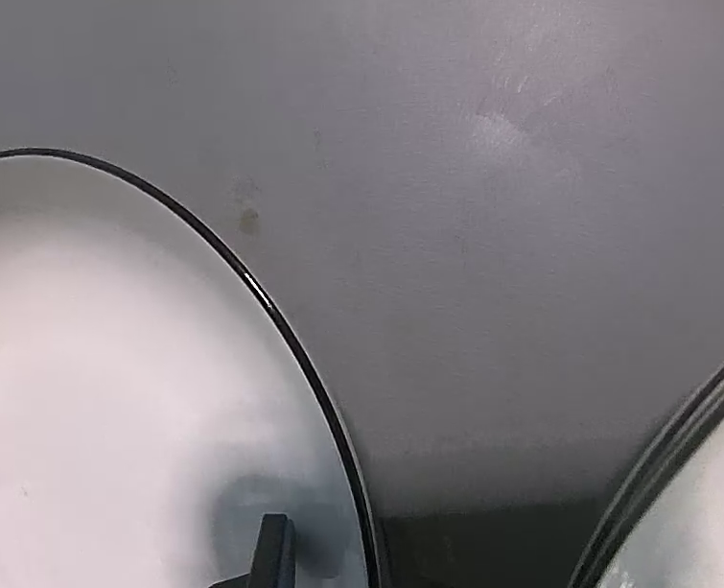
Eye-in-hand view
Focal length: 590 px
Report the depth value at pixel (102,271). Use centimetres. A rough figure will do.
Depth: 12 centimetres.

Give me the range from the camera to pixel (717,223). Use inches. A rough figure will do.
Estimated at 5 inches.

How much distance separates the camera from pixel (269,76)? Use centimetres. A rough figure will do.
I'd estimate 14 centimetres.

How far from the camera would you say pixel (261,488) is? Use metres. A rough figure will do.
Roughly 0.12 metres.

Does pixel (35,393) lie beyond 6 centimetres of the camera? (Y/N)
Y

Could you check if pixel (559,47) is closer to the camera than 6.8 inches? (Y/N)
Y

